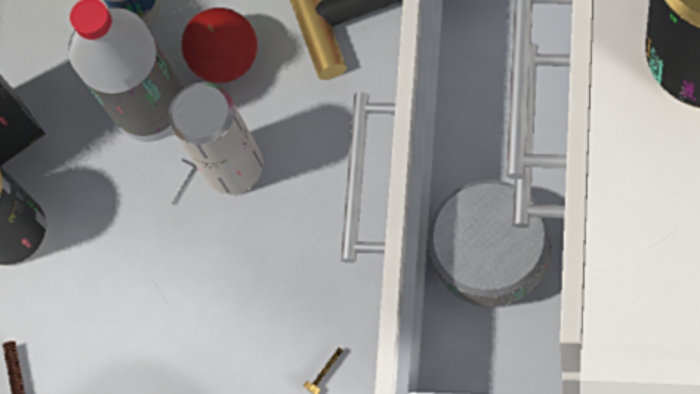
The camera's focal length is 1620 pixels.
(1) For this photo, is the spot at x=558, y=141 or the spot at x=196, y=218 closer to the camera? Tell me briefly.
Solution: The closer one is the spot at x=558, y=141.
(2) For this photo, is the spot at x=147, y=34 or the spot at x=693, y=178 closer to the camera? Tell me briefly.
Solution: The closer one is the spot at x=693, y=178.
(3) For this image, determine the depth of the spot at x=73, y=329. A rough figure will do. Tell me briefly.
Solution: It's roughly 1.4 m from the lens.
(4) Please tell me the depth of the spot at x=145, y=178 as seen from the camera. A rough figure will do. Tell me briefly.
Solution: 1.4 m.
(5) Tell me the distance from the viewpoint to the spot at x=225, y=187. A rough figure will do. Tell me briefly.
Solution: Depth: 1.4 m.
